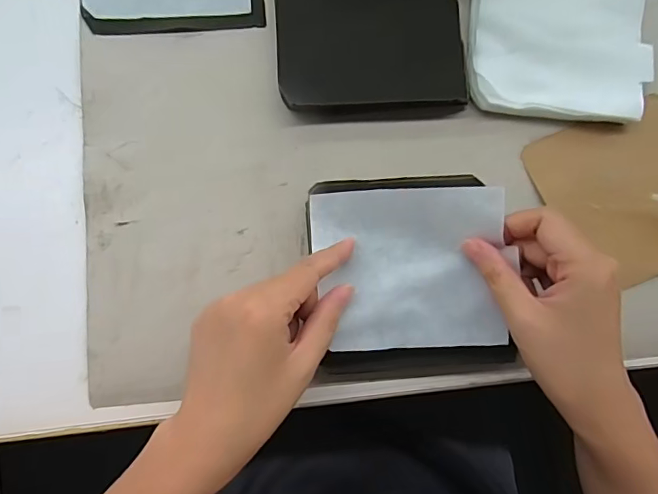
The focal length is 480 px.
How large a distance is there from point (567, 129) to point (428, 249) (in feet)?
0.53

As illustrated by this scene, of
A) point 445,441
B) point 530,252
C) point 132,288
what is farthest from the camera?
point 445,441

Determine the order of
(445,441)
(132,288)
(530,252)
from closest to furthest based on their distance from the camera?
(530,252), (132,288), (445,441)

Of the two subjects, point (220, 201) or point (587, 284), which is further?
point (220, 201)

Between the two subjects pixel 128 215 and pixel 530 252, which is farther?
pixel 128 215

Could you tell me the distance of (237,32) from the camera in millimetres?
373

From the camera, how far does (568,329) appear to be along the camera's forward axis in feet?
0.86

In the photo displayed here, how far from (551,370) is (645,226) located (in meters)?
0.15

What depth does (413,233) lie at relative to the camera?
0.31 metres

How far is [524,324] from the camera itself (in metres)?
0.28

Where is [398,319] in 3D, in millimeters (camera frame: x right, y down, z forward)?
(45, 47, 307)

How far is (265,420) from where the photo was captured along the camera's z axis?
258mm

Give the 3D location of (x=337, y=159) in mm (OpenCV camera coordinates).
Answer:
(6, -65, 361)

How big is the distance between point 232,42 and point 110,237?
17.2cm

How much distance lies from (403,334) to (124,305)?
194 millimetres

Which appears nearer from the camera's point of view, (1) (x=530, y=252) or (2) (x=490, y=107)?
(1) (x=530, y=252)

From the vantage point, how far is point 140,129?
1.168 ft

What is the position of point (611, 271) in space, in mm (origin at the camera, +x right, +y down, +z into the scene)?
(151, 13, 254)

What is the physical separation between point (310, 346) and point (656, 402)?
0.62 metres

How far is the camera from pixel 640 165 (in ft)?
1.18

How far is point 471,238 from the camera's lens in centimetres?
30.0

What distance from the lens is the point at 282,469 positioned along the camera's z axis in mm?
441

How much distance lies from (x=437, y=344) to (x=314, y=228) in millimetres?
112
